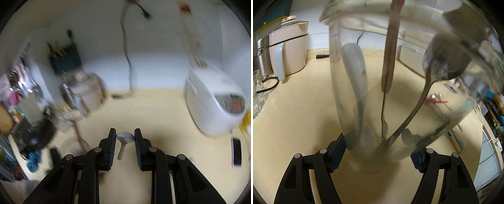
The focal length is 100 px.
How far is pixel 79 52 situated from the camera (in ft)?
1.588

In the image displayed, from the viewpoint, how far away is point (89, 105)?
528mm

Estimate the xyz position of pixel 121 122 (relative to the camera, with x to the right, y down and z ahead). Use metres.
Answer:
(-0.011, 0.070, 0.458)

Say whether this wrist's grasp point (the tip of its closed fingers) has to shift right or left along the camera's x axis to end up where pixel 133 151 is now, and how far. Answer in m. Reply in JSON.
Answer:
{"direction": "right", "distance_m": 0.032}

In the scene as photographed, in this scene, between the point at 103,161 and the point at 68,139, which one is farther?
the point at 68,139

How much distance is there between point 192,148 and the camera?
0.899 feet

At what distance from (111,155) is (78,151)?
14.50 inches

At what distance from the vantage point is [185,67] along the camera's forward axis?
421 mm

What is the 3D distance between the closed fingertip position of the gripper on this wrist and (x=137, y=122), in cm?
31.6

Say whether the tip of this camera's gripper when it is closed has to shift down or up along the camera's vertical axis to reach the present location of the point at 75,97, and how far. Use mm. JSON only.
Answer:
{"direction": "up", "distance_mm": 90}

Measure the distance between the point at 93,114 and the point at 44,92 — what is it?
43.1 centimetres

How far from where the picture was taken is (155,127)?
0.397m

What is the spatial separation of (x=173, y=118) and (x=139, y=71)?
1.007 ft

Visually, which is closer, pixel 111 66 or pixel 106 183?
pixel 106 183

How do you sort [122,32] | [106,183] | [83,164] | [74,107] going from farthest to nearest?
[74,107], [122,32], [106,183], [83,164]

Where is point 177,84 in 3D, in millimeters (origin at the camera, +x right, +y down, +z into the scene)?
(311, -133, 497)

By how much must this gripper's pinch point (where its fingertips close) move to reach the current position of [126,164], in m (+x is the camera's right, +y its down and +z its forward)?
(0.008, 0.161, 0.163)

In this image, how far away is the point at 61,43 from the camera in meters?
0.446

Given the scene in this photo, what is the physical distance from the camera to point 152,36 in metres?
0.364

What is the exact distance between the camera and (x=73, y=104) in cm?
59.7

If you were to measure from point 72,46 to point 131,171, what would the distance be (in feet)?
2.234

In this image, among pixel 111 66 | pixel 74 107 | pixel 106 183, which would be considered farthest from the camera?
pixel 74 107

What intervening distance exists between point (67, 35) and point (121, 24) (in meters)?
0.348

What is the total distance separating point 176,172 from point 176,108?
470 mm

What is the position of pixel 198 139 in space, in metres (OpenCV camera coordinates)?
(0.302, 0.132, 0.293)

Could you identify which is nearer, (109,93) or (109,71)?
(109,71)

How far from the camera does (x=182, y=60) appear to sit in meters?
0.400
